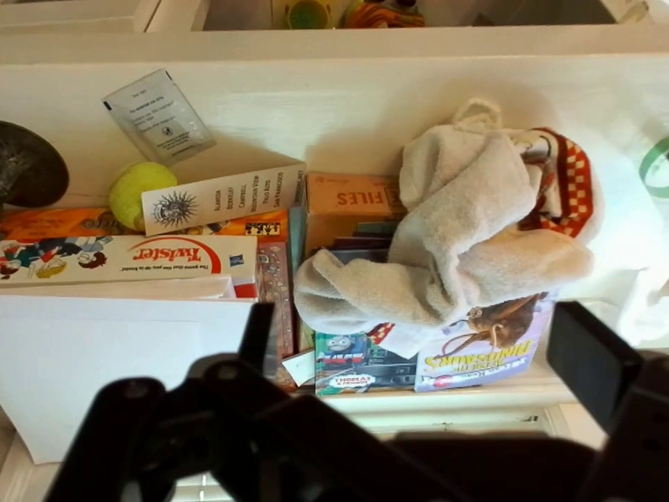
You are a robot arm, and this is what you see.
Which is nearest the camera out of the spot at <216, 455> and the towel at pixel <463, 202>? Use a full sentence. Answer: Of the spot at <216, 455> and the towel at pixel <463, 202>, the shallower in depth is the spot at <216, 455>.
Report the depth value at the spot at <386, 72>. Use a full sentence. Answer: In this image, the depth of the spot at <386, 72> is roughly 0.410 m.
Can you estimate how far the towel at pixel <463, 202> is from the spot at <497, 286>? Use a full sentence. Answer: The 3D distance between the spot at <497, 286> and the towel at pixel <463, 202> comes to 0.093 m.
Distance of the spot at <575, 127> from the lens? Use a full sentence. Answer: The depth of the spot at <575, 127> is 0.462 m.
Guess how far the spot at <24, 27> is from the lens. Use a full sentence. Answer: The distance from the camera to the spot at <24, 27> comes out to 0.462 m.
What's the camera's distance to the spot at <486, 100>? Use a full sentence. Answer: The depth at the spot at <486, 100> is 0.435 m.
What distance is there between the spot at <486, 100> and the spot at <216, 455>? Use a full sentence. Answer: The spot at <216, 455> lies at a distance from the spot at <486, 100> of about 0.396 m.
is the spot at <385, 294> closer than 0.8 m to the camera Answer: yes
